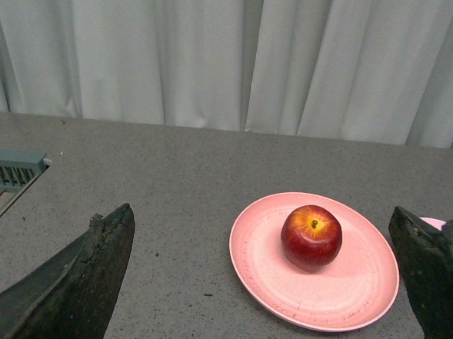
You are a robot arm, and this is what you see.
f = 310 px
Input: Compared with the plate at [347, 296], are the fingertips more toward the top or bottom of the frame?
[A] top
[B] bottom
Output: [A] top
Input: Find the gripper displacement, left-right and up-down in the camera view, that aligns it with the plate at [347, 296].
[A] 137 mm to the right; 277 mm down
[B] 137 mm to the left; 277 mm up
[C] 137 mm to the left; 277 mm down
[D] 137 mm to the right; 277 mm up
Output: [A] 137 mm to the right; 277 mm down
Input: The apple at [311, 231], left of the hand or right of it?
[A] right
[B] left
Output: [A] right
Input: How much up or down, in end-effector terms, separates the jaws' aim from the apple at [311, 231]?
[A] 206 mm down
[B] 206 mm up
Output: [A] 206 mm down
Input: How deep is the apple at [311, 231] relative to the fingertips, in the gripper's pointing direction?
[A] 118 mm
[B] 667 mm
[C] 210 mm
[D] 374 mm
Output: [C] 210 mm
